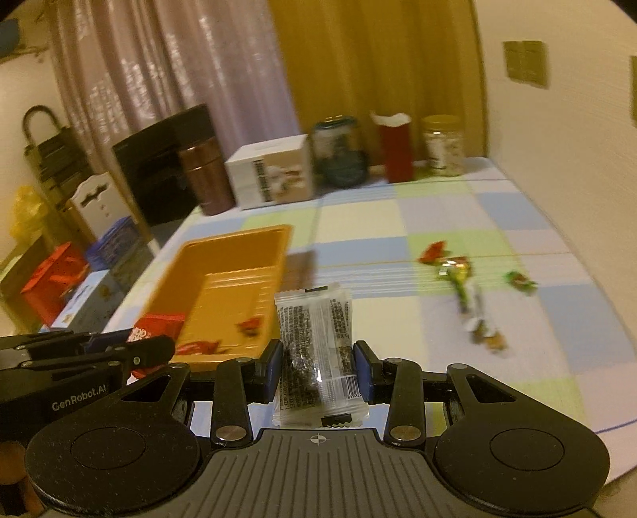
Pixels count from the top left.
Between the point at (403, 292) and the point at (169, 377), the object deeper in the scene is the point at (403, 292).
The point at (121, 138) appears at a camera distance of 61.9 inches.
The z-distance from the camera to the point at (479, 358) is 11.5 inches.
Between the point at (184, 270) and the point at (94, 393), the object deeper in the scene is the point at (184, 270).
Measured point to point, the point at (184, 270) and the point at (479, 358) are 18.6 inches apart.
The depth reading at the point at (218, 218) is 28.8 inches.
